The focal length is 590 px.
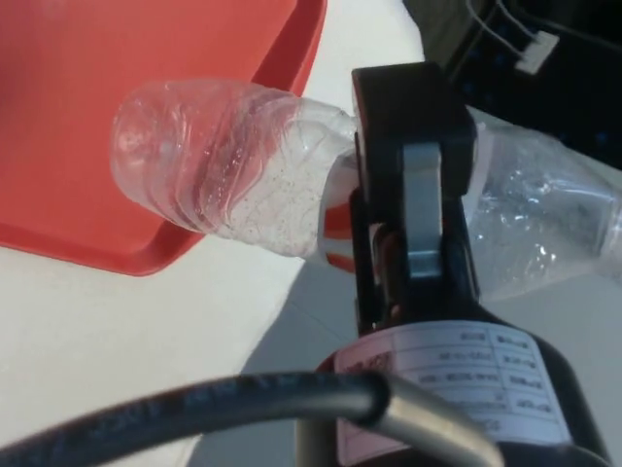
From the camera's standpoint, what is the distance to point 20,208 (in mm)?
348

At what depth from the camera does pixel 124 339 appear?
1.602 ft

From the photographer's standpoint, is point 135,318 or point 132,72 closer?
point 132,72

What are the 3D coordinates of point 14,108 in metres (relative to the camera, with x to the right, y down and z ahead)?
(-0.157, -0.071, 0.313)

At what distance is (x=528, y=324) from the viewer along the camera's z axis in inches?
45.53

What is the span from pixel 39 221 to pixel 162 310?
16.8cm

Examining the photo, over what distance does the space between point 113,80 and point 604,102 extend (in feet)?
7.746

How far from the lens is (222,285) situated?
562mm

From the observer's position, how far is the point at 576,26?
8.034 ft

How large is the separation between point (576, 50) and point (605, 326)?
5.598ft

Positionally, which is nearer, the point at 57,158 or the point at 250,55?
the point at 57,158

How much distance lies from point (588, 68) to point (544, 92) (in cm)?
18.2

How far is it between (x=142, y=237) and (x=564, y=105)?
2.309 metres

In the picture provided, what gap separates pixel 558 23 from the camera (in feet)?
8.147

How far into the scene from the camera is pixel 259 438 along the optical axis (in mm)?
1325

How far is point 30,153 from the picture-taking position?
33.4 cm

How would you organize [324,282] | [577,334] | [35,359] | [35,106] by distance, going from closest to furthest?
[35,106]
[35,359]
[577,334]
[324,282]

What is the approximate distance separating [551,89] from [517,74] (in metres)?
0.165

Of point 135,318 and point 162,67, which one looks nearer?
point 162,67

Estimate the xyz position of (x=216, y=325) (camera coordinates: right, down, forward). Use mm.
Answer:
(-97, 81, 590)

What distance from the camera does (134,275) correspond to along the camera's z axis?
1.413 feet

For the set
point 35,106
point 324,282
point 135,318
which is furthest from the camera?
point 324,282

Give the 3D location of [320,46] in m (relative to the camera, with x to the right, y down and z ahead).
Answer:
(0.006, -0.163, 0.490)
